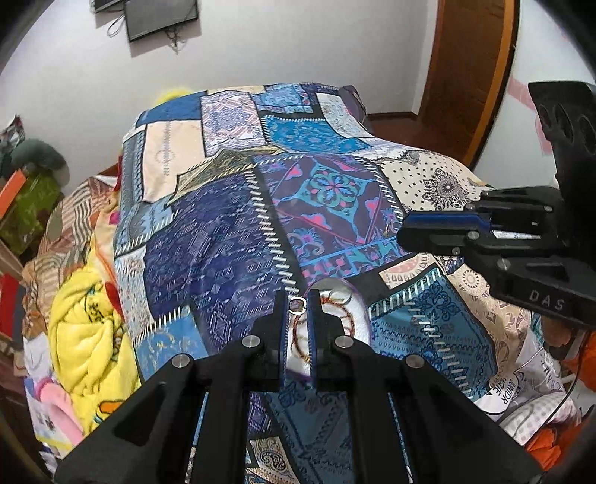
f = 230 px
how far away is the point at (355, 139) from the camera in this shot
Use mm. Tell me briefly.
Roughly 611mm from the viewpoint.
Tell me the depth offset from the point at (267, 380) to the point at (141, 145). Use mm. Tell me briefly.
About 389mm further away.
Could you check if the point at (127, 171) is closer to the camera than 1000mm?
Yes.
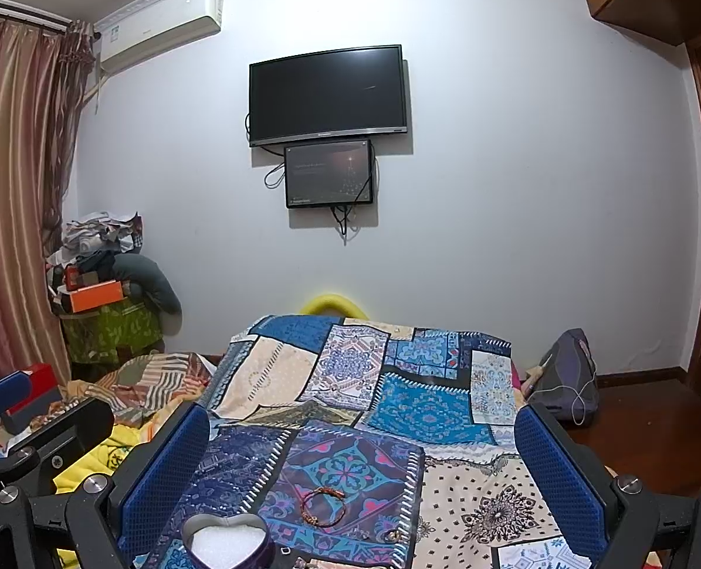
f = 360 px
how far away is the point at (167, 303) from the camera in this shot
Use mm. Tell me briefly.
Roughly 1778mm from the viewpoint.
Tell me the depth offset from the point at (552, 310) to the point at (153, 255). Use mm. Tell me briefly.
About 269mm further away.
Could you check if the point at (412, 216) is closer to the camera than 3000mm?
Yes.
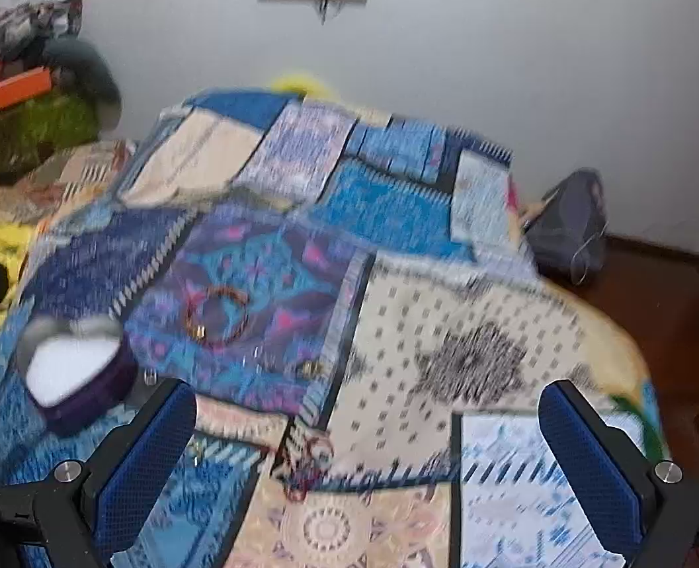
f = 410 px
how far away is the point at (637, 41) from the camera in this shot
Use mm. Tell me briefly.
Roughly 1078mm from the viewpoint.
Could you check if the point at (356, 73) is closer to the camera than 720mm?
No.
